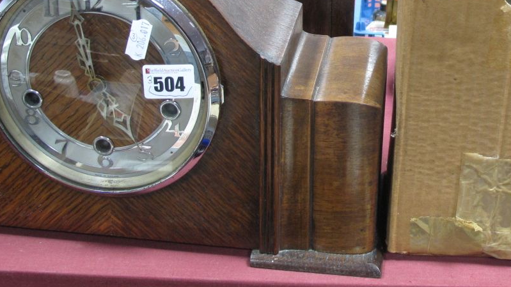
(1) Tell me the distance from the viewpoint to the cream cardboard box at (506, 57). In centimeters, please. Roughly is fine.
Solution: 84 cm.
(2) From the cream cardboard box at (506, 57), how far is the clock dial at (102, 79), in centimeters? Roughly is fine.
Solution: 30 cm.
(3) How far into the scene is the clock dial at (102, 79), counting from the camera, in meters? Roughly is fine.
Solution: 0.85 m.
